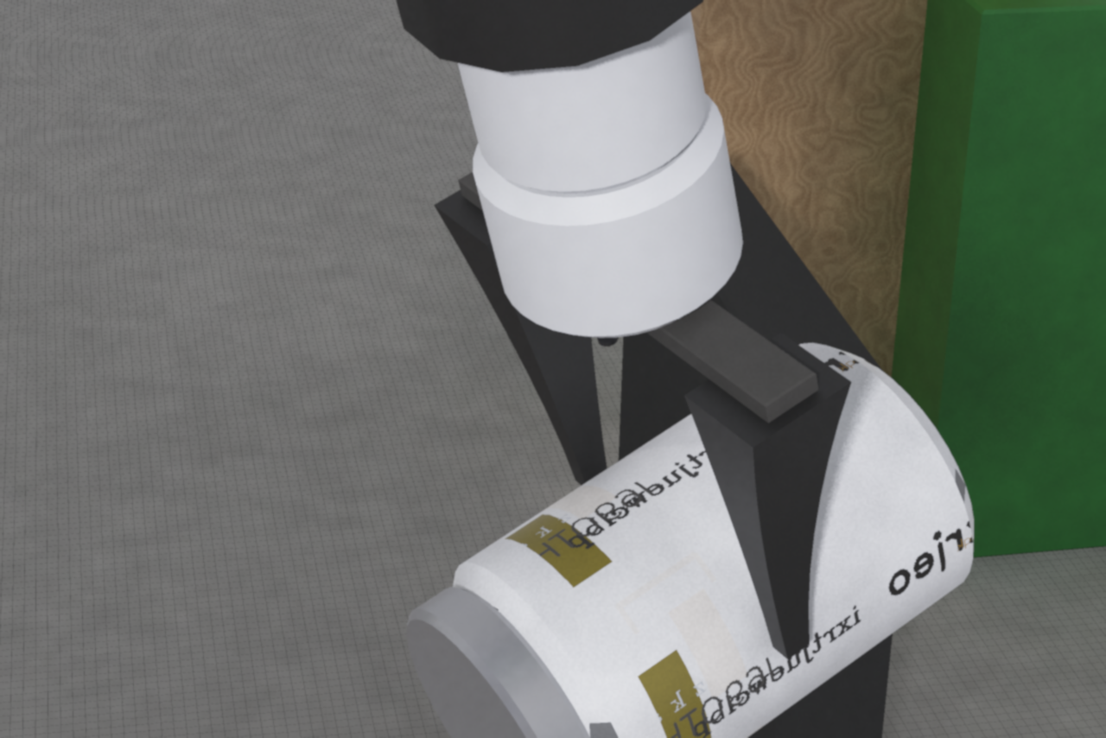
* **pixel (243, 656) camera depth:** 2.6 metres
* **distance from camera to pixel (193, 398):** 3.2 metres
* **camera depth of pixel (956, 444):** 2.8 metres
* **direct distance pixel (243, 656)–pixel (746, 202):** 0.8 metres
